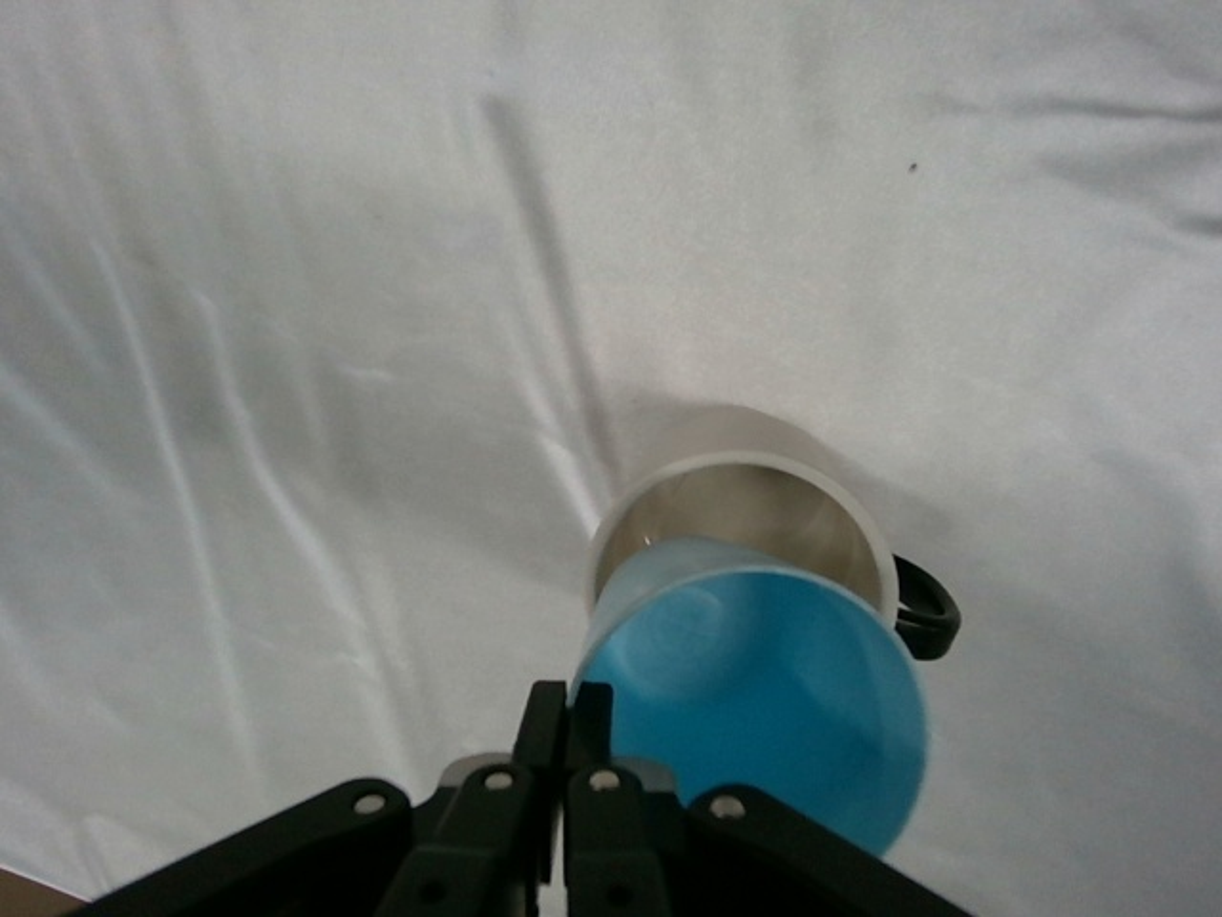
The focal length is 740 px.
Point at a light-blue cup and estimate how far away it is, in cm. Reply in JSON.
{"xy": [753, 673], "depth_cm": 23.1}
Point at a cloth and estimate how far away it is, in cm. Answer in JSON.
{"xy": [367, 277], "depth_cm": 30.3}
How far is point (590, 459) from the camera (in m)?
0.311
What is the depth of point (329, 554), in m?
0.341
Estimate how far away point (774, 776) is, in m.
0.202
